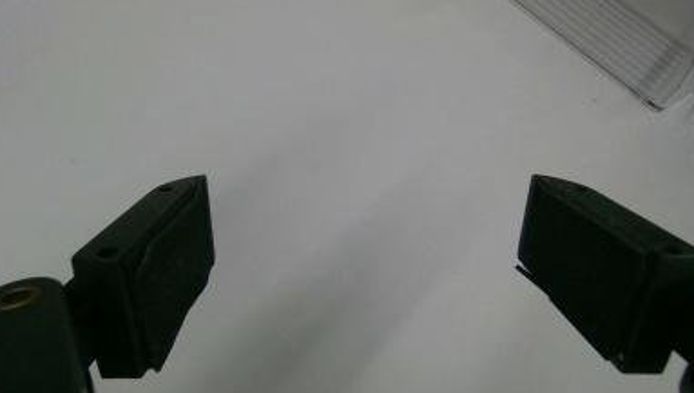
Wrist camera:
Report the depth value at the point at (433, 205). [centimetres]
Approximately 20.6 centimetres
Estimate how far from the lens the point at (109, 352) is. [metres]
Approximately 0.068 metres
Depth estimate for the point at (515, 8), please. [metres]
Approximately 0.297 metres
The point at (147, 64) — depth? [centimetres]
Approximately 20.6 centimetres
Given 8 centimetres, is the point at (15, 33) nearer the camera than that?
No
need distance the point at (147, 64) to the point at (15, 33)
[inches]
Approximately 2.6 inches
